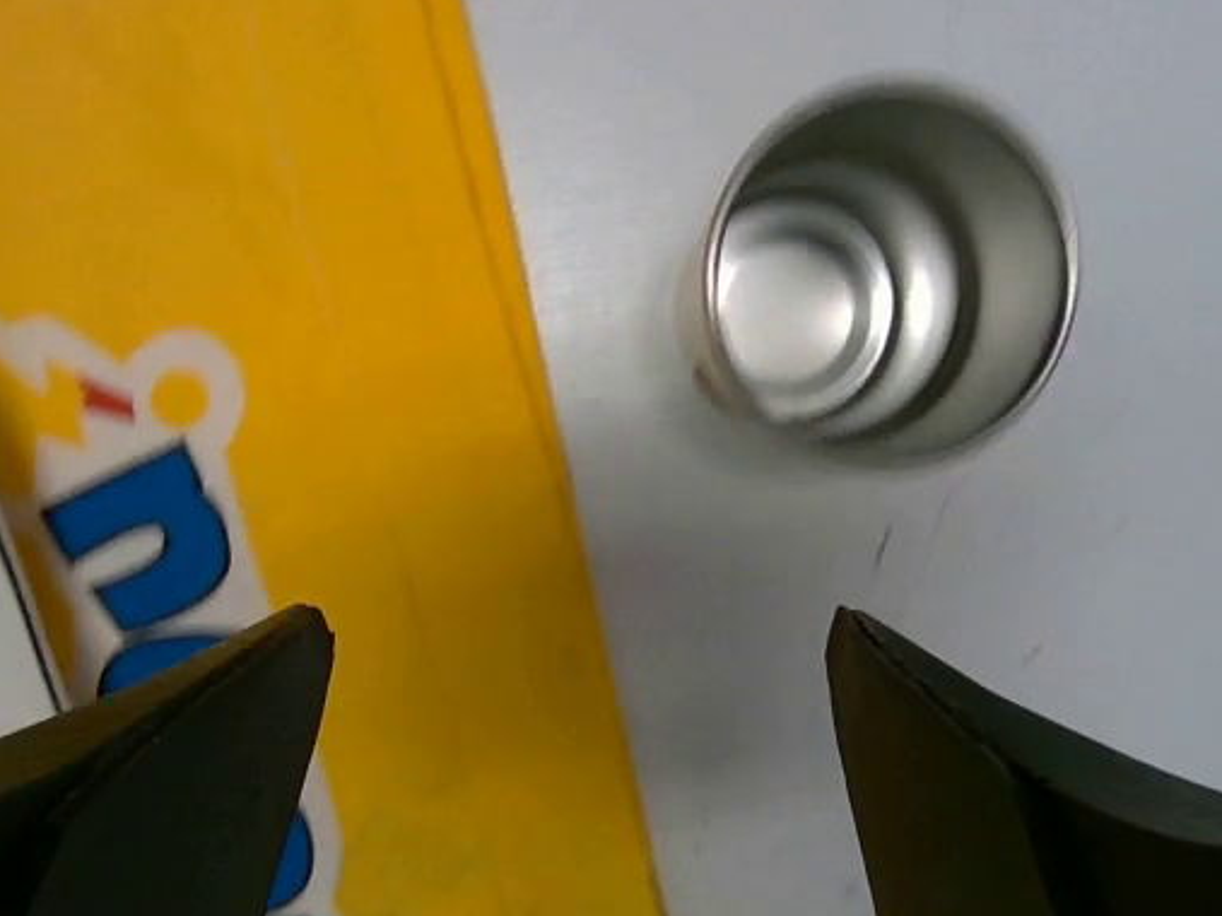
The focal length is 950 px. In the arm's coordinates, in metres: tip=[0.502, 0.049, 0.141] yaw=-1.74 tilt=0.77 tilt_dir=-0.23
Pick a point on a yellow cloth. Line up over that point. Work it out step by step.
Yellow cloth: pixel (172, 181)
Spot straight below the gripper: (566, 535)
Offset right in the picture ≈ -0.104 m
Offset up in the picture ≈ 0.095 m
Picture right, in the arm's axes = (cos(yaw), sin(yaw)) = (cos(-1.74), sin(-1.74)) = (-0.168, -0.986)
Picture up, in the arm's axes = (-sin(yaw), cos(yaw)) = (0.986, -0.168)
Move = offset right × picture right + offset up × picture up = -0.104 × (-0.168, -0.986) + 0.095 × (0.986, -0.168) = (0.111, 0.087) m
Goal = tip + move = (0.502, 0.049) + (0.111, 0.087) = (0.613, 0.136) m
Distance to move = √(0.111² + 0.087²) = 0.141 m
Already lined up (within 0.02 m)? 0.141 ≥ 0.02, so no
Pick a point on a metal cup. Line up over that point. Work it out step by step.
Metal cup: pixel (880, 302)
Spot straight below the gripper: (566, 535)
Offset right in the picture ≈ 0.089 m
Offset up in the picture ≈ 0.068 m
Picture right, in the arm's axes = (cos(yaw), sin(yaw)) = (cos(-1.74), sin(-1.74)) = (-0.168, -0.986)
Picture up, in the arm's axes = (-sin(yaw), cos(yaw)) = (0.986, -0.168)
Move = offset right × picture right + offset up × picture up = 0.089 × (-0.168, -0.986) + 0.068 × (0.986, -0.168) = (0.052, -0.099) m
Goal = tip + move = (0.502, 0.049) + (0.052, -0.099) = (0.554, -0.050) m
Distance to move = √(0.052² + (-0.099)²) = 0.112 m
Already lined up (within 0.02 m)? 0.112 ≥ 0.02, so no
